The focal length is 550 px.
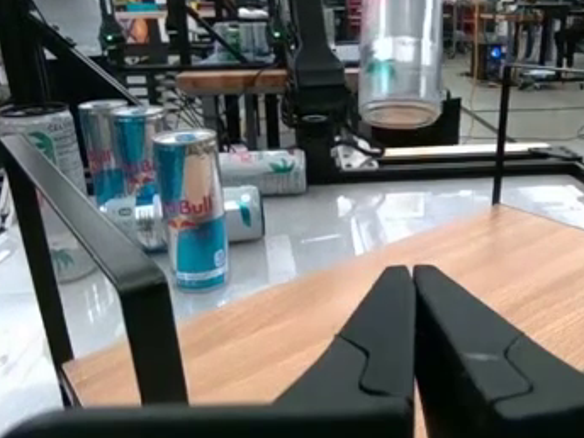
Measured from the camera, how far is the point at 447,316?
0.278ft

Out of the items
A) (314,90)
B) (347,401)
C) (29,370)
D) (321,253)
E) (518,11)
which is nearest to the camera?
(347,401)

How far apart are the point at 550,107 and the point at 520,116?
0.369 m

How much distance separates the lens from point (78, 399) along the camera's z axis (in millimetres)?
304

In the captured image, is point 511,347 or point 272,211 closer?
point 511,347

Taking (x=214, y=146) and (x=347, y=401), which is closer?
(x=347, y=401)

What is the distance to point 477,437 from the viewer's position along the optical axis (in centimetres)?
7.0

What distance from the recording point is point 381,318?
8.3 centimetres

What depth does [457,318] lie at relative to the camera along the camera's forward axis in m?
0.084

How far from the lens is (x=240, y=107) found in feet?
7.533

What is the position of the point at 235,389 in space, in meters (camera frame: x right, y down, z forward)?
(-0.030, 0.093, 0.309)

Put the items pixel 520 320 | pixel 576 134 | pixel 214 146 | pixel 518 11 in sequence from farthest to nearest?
1. pixel 518 11
2. pixel 576 134
3. pixel 214 146
4. pixel 520 320

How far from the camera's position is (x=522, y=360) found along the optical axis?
0.225ft

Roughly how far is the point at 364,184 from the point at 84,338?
0.419 metres

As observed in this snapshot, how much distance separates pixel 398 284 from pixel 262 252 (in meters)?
0.455

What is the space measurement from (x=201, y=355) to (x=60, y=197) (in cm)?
18.8

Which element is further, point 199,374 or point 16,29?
point 16,29

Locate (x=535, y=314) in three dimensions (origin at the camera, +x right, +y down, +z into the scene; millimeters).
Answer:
(148, 58, 323)

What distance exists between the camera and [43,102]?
2.192 ft

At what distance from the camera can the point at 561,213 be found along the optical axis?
609 mm

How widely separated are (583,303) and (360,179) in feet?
1.436

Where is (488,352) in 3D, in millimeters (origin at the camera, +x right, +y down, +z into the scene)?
(26, 18, 72)

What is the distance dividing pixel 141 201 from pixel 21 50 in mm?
212
